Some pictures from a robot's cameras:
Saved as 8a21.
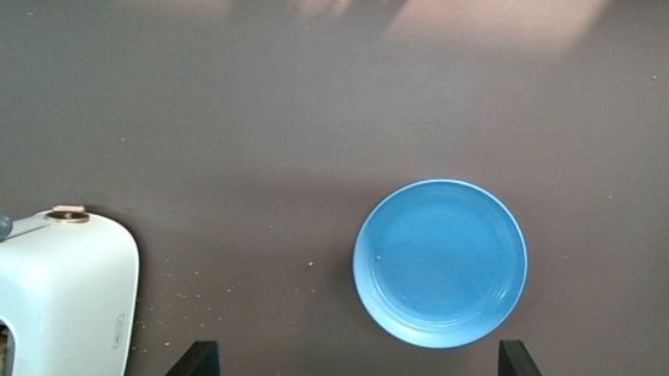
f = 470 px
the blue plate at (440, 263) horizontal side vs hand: Right
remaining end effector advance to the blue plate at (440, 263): 388 mm
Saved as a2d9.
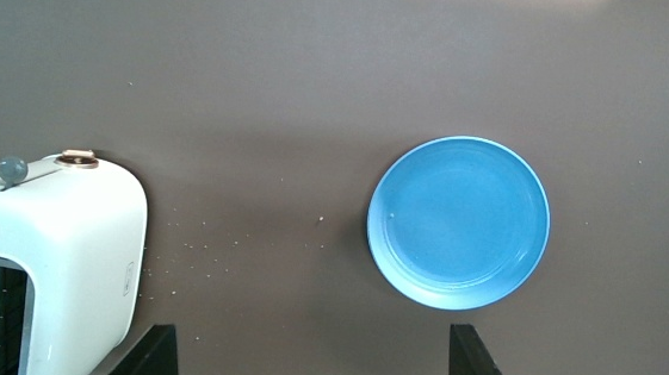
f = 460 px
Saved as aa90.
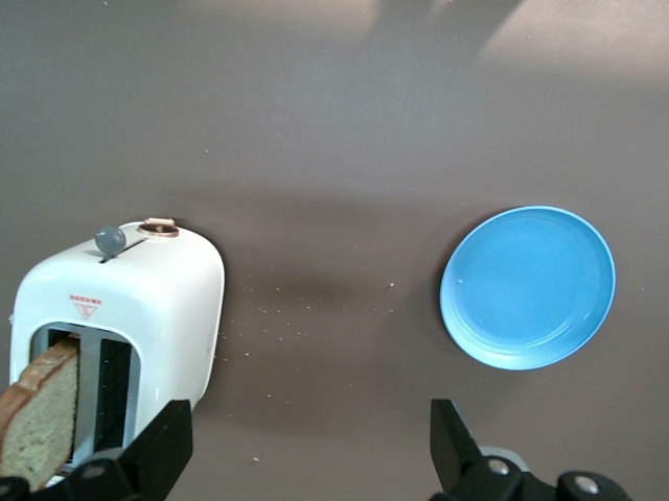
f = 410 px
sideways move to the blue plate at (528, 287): 235 mm right
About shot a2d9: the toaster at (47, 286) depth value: 375 mm
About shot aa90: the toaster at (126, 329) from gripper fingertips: 219 mm
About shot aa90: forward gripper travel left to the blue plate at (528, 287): 315 mm
